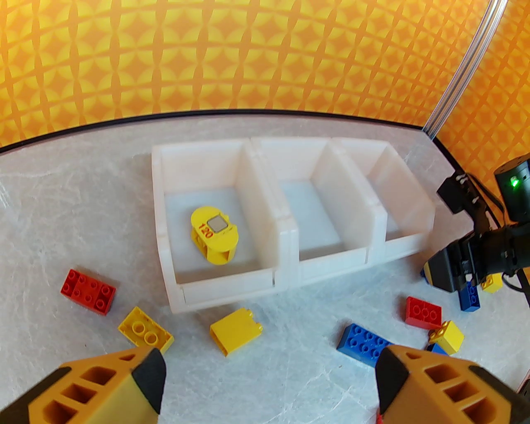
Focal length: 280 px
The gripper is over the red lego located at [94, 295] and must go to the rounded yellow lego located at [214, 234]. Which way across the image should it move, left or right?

Right

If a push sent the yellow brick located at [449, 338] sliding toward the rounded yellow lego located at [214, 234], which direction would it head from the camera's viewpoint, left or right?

Left

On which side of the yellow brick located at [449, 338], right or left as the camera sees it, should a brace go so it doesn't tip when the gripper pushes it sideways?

Right

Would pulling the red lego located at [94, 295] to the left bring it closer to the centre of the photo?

No

